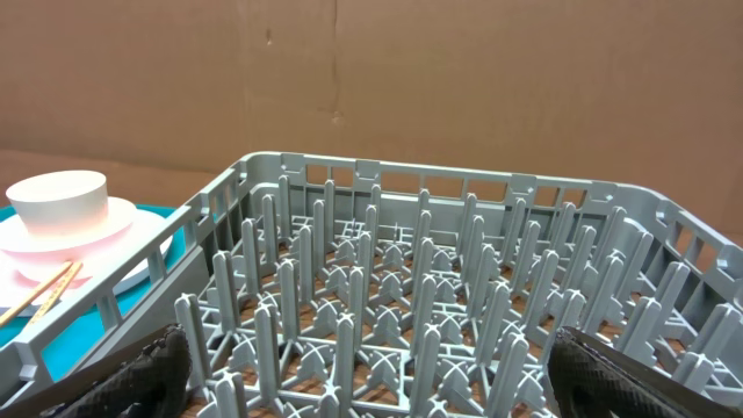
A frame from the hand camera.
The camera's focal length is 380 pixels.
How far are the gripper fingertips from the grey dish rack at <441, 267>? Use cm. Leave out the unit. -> 36.3
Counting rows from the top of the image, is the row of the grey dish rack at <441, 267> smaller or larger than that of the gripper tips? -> smaller
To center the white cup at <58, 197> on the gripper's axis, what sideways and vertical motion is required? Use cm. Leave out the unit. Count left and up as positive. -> (28.8, -6.4)
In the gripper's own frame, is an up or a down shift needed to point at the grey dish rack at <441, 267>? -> down
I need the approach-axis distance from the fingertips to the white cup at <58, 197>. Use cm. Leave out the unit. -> 24.3
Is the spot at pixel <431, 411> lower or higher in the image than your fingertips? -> lower
